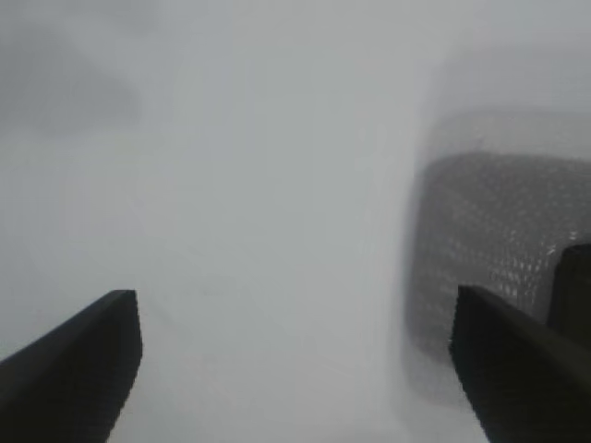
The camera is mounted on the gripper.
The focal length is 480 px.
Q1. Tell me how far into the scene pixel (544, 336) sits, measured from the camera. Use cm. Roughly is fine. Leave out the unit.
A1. 9

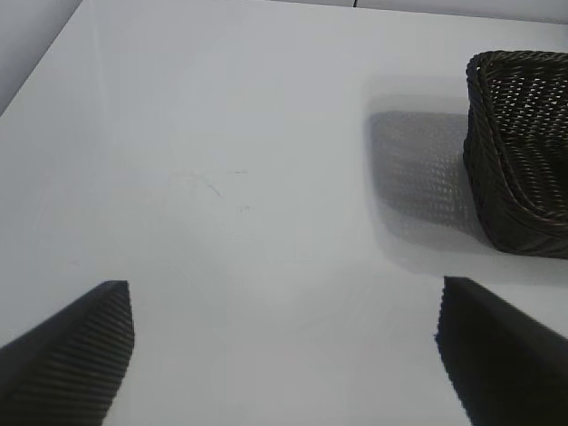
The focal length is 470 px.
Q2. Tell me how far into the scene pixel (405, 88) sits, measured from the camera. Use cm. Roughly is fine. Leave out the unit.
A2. 54

